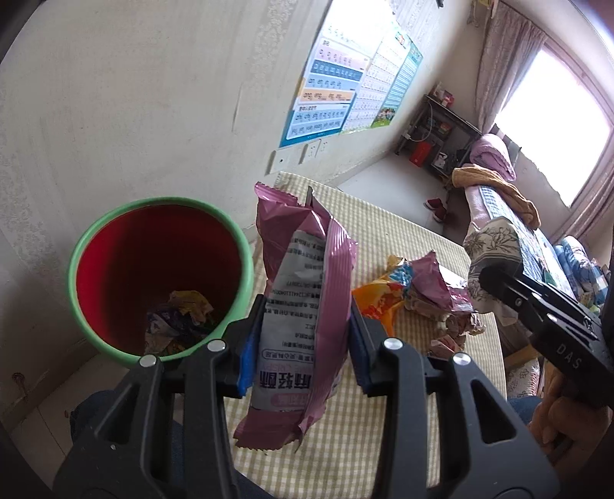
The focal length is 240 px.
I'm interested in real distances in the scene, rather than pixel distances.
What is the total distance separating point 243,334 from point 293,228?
2.06 inches

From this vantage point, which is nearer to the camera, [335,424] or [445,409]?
[445,409]

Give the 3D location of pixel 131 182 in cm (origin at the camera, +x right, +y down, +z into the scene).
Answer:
(-31.8, -10.7, 33.6)

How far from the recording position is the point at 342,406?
22.3 cm

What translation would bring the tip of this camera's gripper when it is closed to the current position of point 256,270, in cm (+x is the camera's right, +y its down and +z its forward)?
(-6.6, 0.5, 18.0)

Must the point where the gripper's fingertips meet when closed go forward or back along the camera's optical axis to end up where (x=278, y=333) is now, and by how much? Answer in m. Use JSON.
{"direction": "back", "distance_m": 0.038}

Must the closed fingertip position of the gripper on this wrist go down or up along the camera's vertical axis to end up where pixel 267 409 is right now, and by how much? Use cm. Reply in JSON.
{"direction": "down", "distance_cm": 3.9}

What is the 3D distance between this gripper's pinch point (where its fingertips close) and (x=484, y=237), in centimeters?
14.3

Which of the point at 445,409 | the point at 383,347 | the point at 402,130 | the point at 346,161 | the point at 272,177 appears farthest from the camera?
the point at 402,130

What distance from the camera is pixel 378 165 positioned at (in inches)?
71.83

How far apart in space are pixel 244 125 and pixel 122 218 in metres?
0.346

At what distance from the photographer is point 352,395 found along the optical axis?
0.235 metres

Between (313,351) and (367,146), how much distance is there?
1.526m

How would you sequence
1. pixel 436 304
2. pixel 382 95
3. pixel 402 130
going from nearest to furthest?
pixel 436 304 → pixel 382 95 → pixel 402 130

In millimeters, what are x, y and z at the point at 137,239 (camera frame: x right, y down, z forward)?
(-274, -2, 314)

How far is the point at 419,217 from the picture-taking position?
1512mm

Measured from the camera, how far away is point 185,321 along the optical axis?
0.377 meters

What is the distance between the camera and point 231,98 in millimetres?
404

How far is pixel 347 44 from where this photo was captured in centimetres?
52.2

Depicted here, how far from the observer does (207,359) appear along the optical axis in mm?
68

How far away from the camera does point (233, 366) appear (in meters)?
0.070

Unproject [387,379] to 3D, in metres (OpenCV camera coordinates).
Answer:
(0.027, 0.045, 0.063)

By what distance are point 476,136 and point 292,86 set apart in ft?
7.649

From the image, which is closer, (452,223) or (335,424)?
(335,424)

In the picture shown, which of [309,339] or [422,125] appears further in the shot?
[422,125]

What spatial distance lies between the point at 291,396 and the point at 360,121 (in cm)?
117.4

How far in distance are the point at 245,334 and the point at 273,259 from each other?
0.042m
